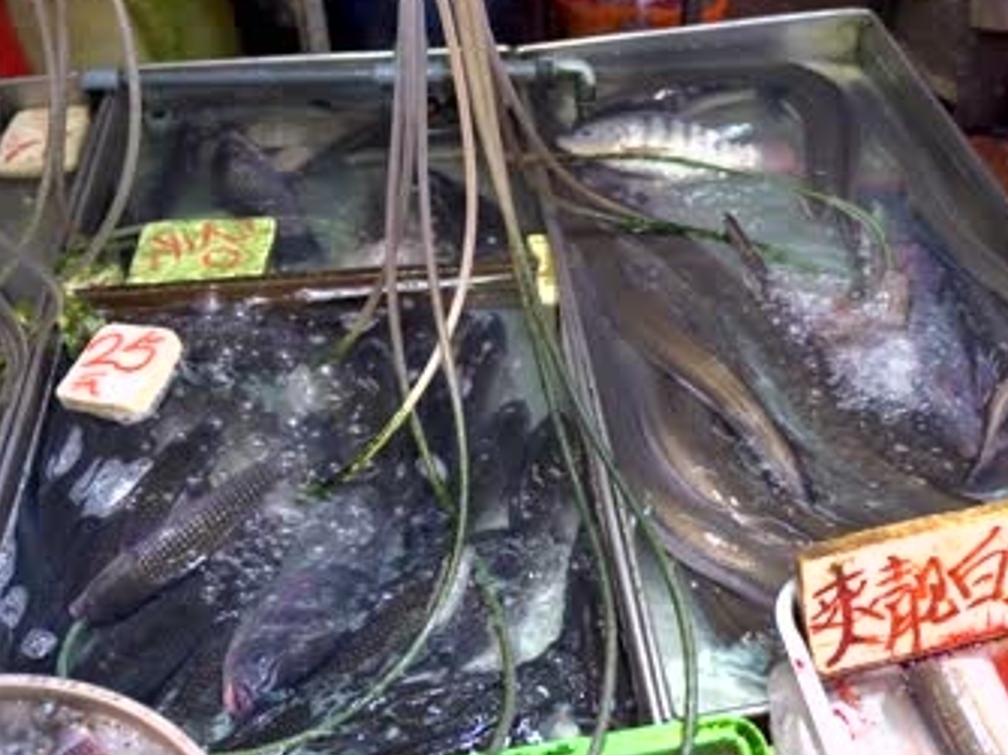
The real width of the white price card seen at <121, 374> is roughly 11 cm.
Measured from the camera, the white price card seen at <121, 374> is 124 cm away.
